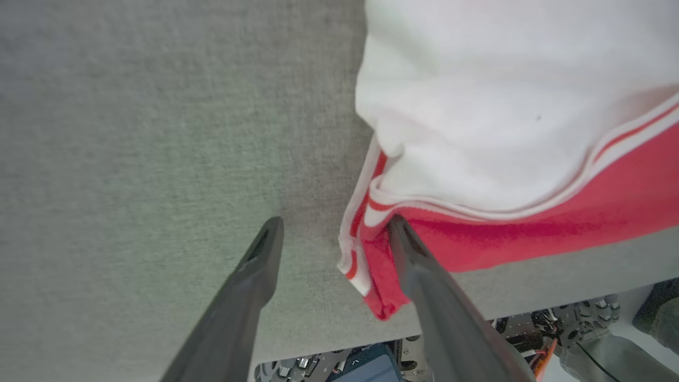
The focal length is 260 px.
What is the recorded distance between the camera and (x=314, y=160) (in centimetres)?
10.1

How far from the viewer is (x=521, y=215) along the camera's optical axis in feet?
0.400

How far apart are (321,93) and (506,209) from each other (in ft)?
0.312

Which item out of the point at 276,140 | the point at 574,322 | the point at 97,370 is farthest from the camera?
the point at 574,322

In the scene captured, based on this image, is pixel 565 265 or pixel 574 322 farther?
pixel 574 322

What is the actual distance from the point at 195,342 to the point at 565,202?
15.1cm

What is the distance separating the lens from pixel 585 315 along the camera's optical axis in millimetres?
491

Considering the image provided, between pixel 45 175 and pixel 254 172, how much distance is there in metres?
0.069

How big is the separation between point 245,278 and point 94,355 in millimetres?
125

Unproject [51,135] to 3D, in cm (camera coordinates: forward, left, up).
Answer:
(7.8, 9.1, 1.5)

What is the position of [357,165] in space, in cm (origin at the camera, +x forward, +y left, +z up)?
(10.4, -0.7, 0.6)

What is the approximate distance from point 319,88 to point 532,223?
120 millimetres

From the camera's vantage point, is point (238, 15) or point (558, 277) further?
point (558, 277)

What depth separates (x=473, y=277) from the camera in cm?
14.3

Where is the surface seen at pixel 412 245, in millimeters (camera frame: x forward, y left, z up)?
(86, -24, -21)

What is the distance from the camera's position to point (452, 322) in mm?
62

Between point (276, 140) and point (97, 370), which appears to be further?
point (97, 370)

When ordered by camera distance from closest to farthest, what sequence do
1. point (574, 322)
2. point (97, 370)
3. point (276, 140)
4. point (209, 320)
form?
point (209, 320) < point (276, 140) < point (97, 370) < point (574, 322)

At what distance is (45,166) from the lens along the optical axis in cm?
8.2

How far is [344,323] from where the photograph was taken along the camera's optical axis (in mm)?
148

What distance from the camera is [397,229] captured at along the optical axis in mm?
94

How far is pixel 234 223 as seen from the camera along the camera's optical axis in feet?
0.339
